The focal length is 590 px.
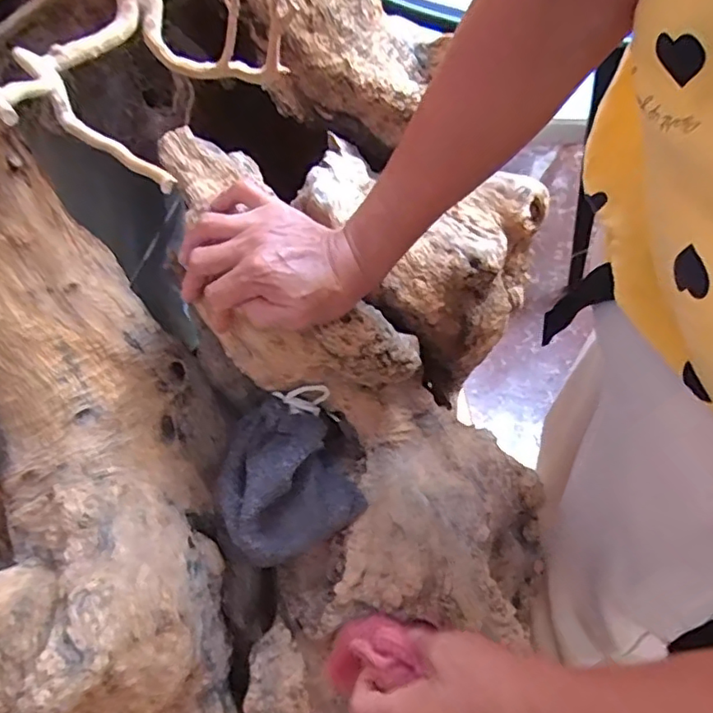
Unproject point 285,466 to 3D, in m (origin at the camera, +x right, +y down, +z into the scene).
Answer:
(-0.053, 0.082, 0.441)

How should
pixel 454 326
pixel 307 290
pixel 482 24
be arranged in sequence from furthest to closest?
pixel 454 326, pixel 307 290, pixel 482 24

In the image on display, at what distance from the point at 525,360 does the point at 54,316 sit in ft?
3.460

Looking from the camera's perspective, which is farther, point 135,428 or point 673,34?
point 135,428

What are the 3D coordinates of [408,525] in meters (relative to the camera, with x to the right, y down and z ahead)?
(0.043, 0.139, 0.487)

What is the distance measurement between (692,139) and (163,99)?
1.554 feet

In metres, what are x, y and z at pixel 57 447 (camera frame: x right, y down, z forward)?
(-0.216, 0.066, 0.429)

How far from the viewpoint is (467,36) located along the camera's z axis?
0.325 m

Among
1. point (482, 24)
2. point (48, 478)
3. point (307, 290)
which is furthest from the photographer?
point (48, 478)

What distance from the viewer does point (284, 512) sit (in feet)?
1.516

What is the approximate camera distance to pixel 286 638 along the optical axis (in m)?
0.499

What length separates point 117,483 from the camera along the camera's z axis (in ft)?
1.471

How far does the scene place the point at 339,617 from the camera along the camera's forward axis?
471mm

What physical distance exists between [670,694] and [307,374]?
1.018ft

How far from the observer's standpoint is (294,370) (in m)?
0.470

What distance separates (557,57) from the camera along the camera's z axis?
1.039 feet

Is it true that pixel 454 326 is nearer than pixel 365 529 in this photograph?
No

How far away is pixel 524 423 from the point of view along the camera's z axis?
125.2 cm

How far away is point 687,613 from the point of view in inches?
17.23

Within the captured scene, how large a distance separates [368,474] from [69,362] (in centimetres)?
25.1

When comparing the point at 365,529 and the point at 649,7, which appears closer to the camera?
the point at 649,7

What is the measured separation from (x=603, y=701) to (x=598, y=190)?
0.318m

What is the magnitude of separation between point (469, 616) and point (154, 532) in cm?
25.8
